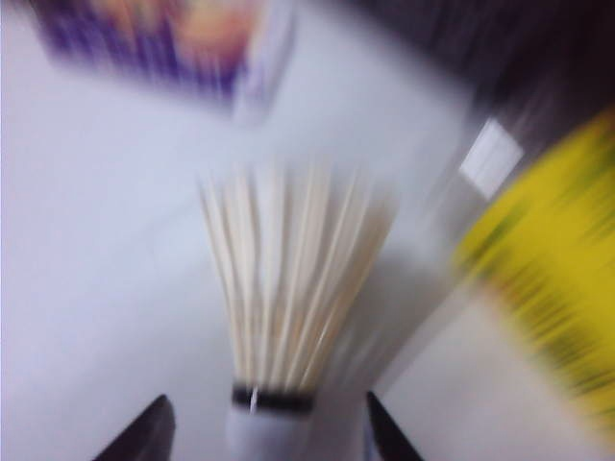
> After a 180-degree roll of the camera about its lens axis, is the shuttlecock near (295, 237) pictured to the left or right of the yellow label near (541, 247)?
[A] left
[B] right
B
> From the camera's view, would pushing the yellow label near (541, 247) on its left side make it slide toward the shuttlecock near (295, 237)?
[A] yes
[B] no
B
